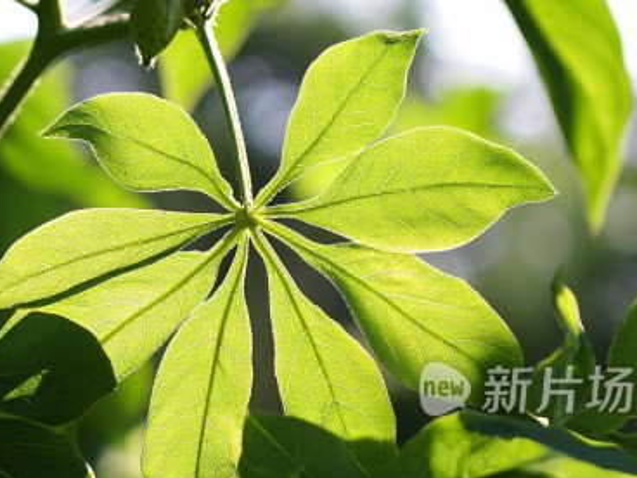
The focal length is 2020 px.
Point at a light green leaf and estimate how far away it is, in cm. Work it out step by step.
Location: (424, 193)
Edges: (269, 213), (542, 175)
Size in pixels = sqrt((542 - 269)^2 + (213 - 175)^2) = 276 px
Real size ≈ 10.1 cm
Distance from the camera = focal length * real size / size in pixels = 2020 * 10.1 / 276 = 73.9 cm
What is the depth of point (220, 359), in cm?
75.9
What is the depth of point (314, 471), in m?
0.689
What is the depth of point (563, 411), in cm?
73.4
